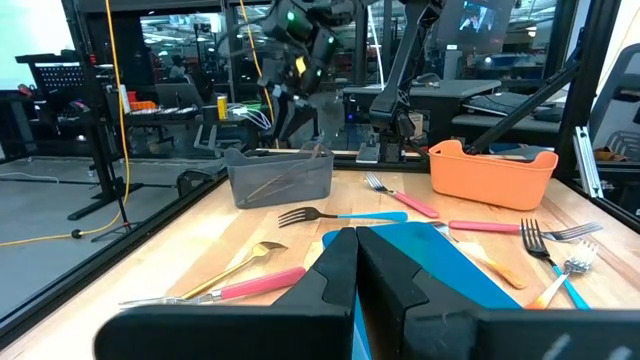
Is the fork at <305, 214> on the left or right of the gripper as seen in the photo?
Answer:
I'm going with left.
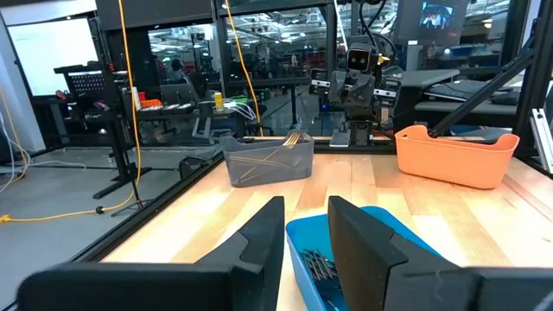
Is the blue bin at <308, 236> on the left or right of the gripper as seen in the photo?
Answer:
I'm going with right.
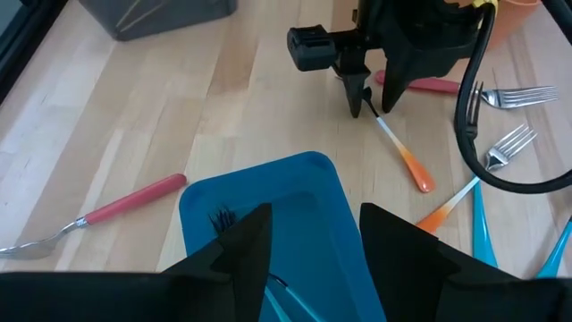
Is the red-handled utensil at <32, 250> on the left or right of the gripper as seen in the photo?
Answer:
I'm going with left.
